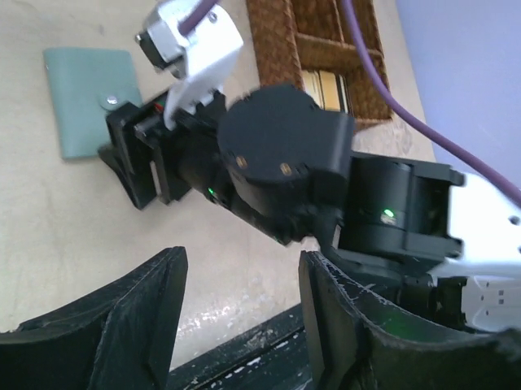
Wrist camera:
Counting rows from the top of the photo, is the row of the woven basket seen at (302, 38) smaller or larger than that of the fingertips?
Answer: smaller
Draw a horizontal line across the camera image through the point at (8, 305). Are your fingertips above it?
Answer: yes
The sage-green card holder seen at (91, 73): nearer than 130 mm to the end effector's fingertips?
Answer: no
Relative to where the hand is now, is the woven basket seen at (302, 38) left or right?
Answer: right
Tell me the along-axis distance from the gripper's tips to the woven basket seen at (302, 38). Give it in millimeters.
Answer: about 385 mm
